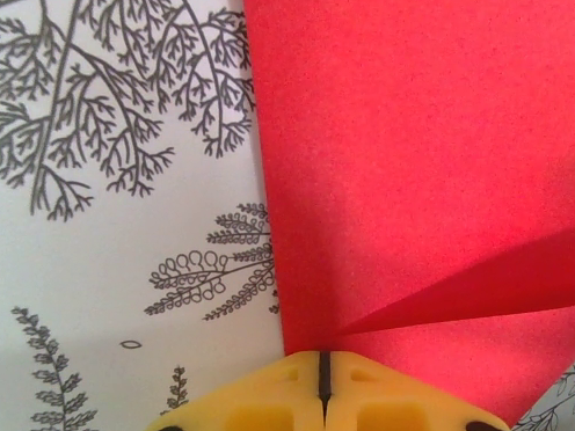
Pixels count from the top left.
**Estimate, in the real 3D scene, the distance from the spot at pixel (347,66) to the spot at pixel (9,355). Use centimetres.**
approx 7.3 centimeters

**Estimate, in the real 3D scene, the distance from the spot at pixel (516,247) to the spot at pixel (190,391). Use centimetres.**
approx 7.6 centimeters

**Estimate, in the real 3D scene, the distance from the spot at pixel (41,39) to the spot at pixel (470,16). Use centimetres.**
approx 7.2 centimeters

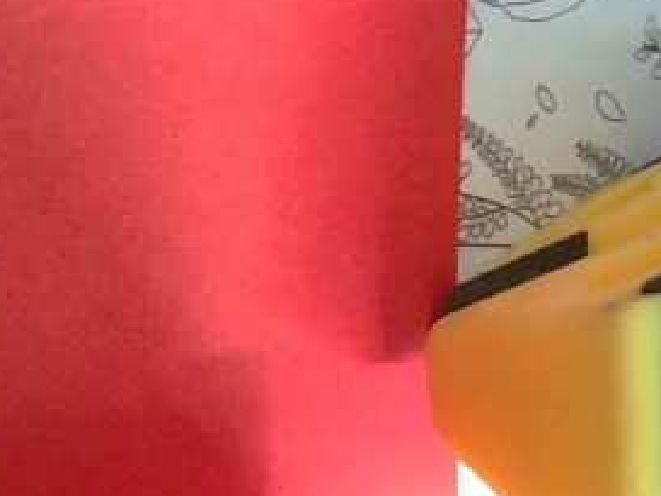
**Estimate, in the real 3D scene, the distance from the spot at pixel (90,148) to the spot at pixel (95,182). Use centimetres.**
approx 0.4 centimeters

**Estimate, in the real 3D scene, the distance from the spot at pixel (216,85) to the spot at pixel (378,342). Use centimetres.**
approx 3.9 centimeters

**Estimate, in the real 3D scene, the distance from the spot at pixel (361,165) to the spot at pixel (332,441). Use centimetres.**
approx 3.5 centimeters

